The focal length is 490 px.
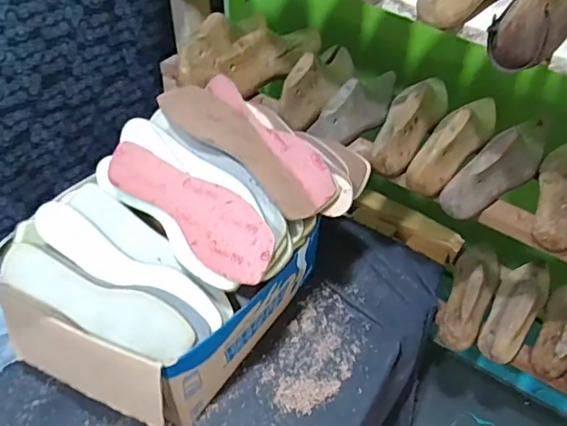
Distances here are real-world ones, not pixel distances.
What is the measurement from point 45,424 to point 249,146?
0.467 meters

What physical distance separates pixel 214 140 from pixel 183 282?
0.176m

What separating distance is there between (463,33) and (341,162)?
0.679 ft

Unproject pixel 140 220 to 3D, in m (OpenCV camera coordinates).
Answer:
(-0.170, 0.011, 0.596)

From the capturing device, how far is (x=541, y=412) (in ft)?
3.083

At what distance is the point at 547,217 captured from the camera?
24.29 inches

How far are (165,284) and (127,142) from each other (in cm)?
18.1

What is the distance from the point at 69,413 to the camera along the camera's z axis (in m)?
0.661

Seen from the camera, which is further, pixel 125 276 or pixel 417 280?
pixel 417 280

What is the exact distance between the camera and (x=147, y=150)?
0.615 metres

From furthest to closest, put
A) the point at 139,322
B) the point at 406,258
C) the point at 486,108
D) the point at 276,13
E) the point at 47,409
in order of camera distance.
the point at 276,13 → the point at 406,258 → the point at 486,108 → the point at 47,409 → the point at 139,322

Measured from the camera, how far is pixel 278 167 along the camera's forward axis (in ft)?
2.109

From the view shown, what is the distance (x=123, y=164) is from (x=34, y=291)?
0.599 ft

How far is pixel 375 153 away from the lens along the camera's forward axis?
2.261 ft

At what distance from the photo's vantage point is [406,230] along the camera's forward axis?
919 millimetres

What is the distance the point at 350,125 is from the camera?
2.351 ft

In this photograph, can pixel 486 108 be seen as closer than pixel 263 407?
No

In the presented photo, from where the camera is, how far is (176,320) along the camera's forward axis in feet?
1.865

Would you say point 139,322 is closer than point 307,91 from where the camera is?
Yes

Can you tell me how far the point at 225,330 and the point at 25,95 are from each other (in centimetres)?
47.6

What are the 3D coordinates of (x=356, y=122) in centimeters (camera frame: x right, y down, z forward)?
(10.6, -12.6, 72.6)

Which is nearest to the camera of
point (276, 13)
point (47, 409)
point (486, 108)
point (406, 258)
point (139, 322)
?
point (139, 322)

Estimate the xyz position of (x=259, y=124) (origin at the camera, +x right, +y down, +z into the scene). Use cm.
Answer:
(-3.1, -11.2, 66.9)
